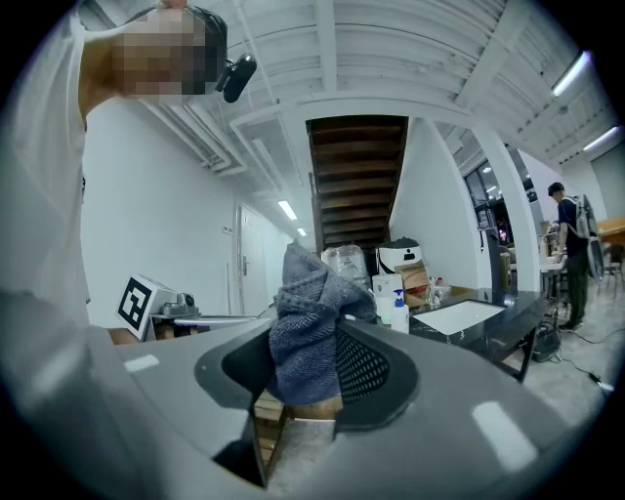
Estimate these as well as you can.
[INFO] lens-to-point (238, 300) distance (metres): 2.00
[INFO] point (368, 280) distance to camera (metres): 1.74
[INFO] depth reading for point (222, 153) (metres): 1.44
